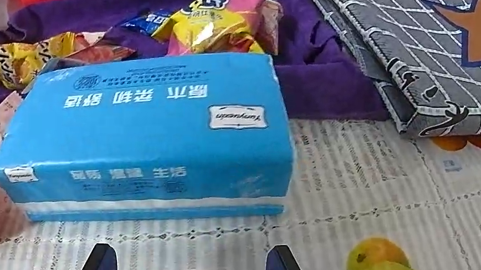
Query: How much is the width of the blue tissue pack seen at 183,136? Round it.
Result: 9 cm
Query: The blue tissue pack seen at 183,136 and the grey checked pouch seen at 448,64: which is further from the camera?
Result: The grey checked pouch
